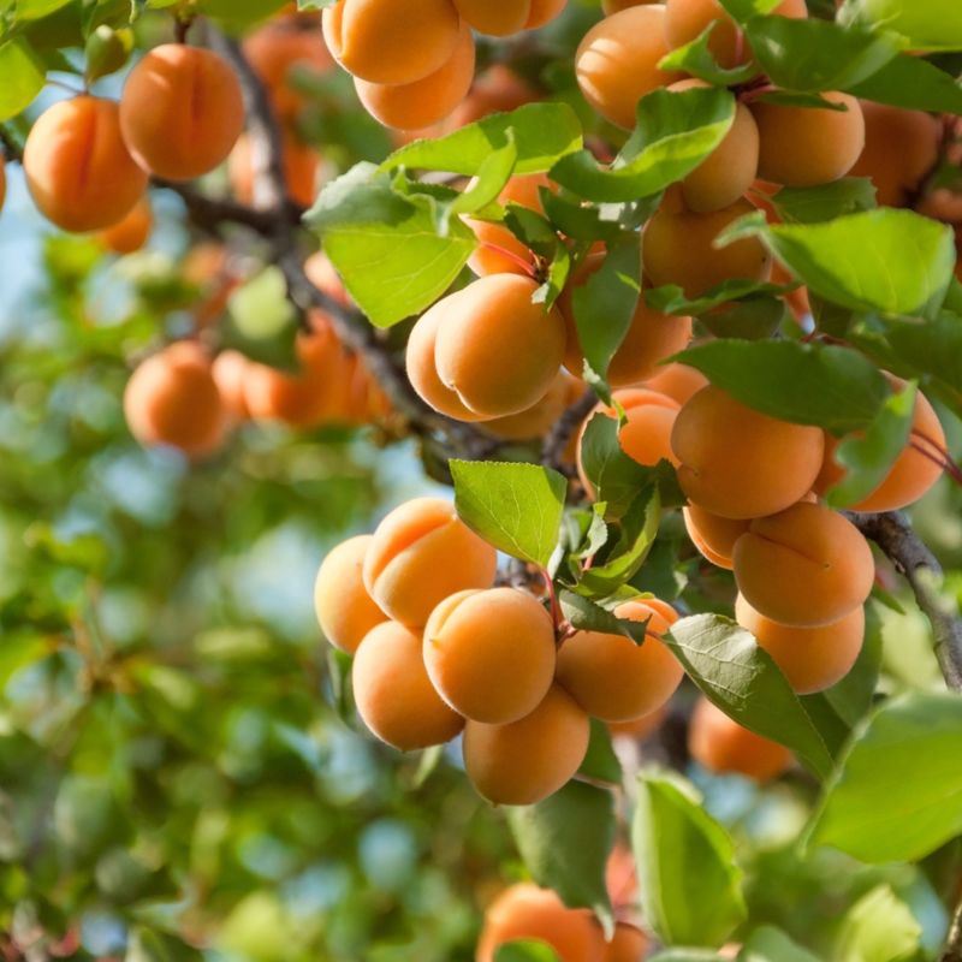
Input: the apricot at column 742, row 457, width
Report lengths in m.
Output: 0.046 m
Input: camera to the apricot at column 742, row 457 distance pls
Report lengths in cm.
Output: 70.9 cm
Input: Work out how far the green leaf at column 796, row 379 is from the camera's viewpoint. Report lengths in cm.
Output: 67.3 cm
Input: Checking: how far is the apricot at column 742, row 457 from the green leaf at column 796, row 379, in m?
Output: 0.044 m
